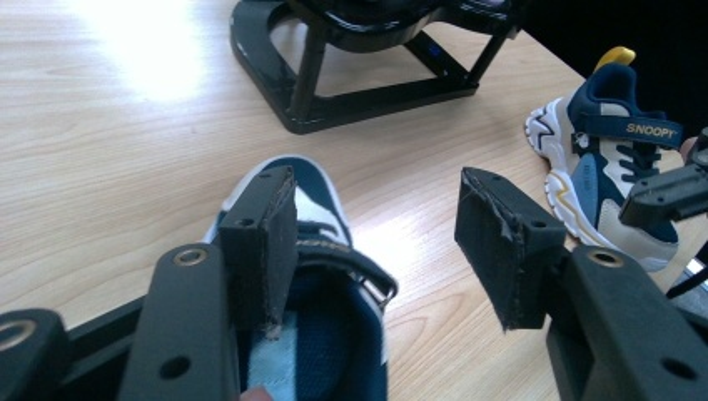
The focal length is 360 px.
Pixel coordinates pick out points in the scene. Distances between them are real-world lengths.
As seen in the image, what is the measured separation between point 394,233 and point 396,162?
0.254 feet

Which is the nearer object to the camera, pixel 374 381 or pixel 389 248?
pixel 374 381

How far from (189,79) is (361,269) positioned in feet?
0.86

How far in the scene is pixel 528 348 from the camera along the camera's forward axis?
25.4 cm

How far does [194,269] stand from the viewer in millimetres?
69

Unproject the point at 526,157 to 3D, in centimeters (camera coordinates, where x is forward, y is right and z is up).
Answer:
(40.0, 19.4, 4.6)

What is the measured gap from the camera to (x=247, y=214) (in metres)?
0.08

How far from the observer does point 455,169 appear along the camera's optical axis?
0.35 metres

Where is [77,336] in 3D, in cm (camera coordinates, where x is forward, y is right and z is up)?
(6.3, -4.8, -2.4)

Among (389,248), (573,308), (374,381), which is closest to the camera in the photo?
(573,308)

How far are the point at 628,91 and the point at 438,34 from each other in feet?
0.86

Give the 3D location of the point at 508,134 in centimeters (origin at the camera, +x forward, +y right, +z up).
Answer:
(41.8, 18.2, 7.6)

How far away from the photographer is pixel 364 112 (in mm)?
345

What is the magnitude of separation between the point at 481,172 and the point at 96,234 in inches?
8.62

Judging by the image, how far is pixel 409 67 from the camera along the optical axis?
44.2cm

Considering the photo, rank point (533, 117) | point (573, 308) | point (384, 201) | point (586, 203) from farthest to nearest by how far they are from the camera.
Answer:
point (533, 117)
point (586, 203)
point (384, 201)
point (573, 308)

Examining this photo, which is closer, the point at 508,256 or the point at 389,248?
the point at 508,256

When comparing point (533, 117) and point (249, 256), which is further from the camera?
point (533, 117)

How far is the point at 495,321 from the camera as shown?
25.8cm

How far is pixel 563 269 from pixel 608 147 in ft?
1.07

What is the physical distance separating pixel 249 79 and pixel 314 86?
0.09 meters

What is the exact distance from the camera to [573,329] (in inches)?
2.77

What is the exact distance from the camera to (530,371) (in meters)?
0.24
